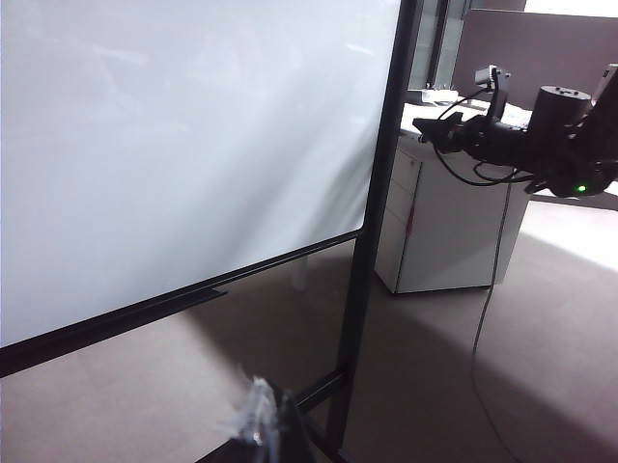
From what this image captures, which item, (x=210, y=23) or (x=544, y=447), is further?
(x=544, y=447)

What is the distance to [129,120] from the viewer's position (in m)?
0.425

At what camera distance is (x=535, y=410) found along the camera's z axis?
1.382 meters

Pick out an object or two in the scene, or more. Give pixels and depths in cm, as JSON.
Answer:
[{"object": "white cabinet", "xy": [444, 222], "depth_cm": 179.9}]

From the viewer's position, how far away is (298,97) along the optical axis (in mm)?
563

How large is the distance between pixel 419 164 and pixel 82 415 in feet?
4.405

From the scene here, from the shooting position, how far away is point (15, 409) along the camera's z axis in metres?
1.189

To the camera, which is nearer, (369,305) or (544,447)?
(544,447)

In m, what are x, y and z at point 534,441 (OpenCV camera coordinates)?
(0.628, 0.605, 1.273)

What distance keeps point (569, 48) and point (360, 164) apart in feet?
3.955

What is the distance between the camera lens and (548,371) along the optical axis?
5.113 ft

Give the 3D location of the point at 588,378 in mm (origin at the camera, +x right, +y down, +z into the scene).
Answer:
(950, 512, 1541)

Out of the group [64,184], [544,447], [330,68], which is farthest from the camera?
[544,447]

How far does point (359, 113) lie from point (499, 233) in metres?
1.290

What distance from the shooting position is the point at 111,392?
1.283 m

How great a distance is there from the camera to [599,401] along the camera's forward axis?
4.743 ft

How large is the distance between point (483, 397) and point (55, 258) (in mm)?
1359

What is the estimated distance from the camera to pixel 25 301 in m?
0.418
